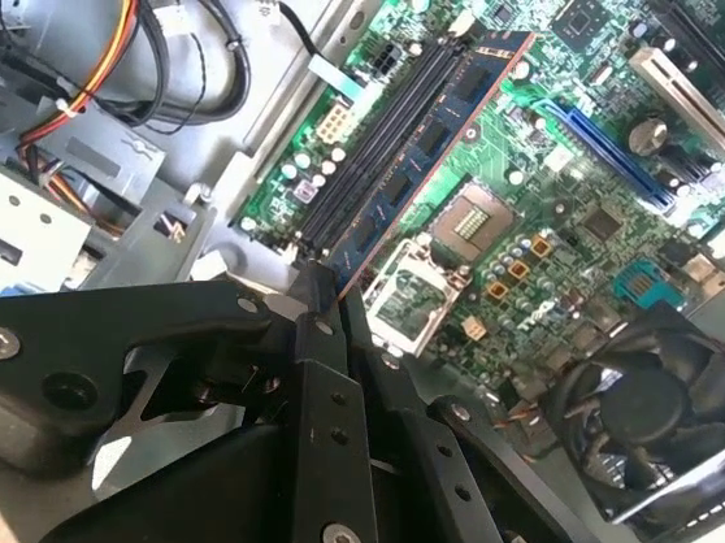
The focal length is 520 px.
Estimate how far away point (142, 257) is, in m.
0.235
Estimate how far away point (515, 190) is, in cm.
30.6
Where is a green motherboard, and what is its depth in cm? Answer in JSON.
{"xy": [578, 252], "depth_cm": 32.6}
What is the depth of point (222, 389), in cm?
10.9
